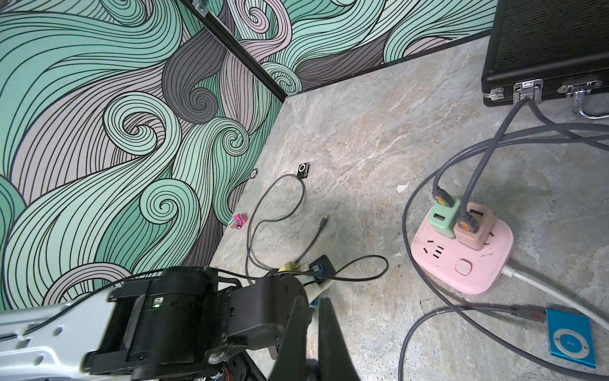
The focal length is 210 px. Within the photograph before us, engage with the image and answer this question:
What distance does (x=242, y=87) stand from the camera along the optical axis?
2.527 feet

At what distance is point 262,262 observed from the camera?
536 mm

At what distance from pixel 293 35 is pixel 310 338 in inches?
27.95

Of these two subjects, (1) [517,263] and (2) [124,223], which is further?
(2) [124,223]

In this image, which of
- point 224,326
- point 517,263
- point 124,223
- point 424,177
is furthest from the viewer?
point 124,223

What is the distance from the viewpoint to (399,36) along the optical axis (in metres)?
0.52

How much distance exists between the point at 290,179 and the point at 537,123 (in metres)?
0.49

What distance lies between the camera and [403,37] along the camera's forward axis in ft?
1.69

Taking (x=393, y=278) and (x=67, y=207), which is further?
(x=67, y=207)

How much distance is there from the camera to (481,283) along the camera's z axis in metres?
0.25

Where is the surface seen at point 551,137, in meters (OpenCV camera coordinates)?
(0.327, -0.064, 0.289)

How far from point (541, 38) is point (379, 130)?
257 millimetres

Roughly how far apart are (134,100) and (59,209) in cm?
30.0

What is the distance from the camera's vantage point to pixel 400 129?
1.462 feet

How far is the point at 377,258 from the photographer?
364mm

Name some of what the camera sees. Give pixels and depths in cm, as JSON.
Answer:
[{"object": "pink power strip", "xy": [461, 257], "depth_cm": 26.9}]

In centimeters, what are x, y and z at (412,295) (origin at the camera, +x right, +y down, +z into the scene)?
(14.9, 14.5, 31.1)

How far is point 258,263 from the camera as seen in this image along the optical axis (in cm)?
54.6
